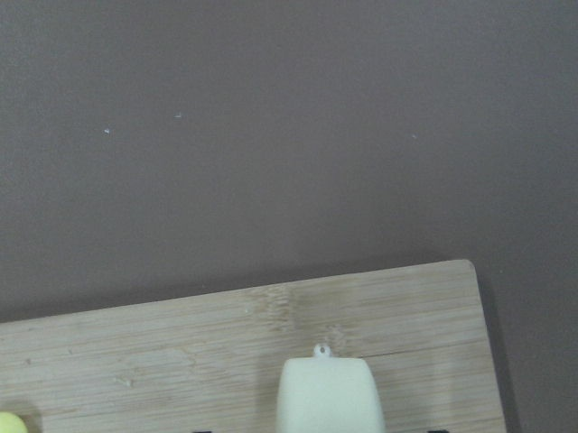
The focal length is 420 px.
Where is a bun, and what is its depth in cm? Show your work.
Pixel: (326, 398)
Edge pixels: (278, 387), (377, 387)
Apparent size = 377 − 278 = 99 px
Physical size ≈ 3.4 cm
Distance = focal length × physical size / apparent size = 420 × 3.4 / 99 = 14.4 cm
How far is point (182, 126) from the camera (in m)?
0.206
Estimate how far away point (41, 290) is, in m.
0.197
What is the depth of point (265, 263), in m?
0.196
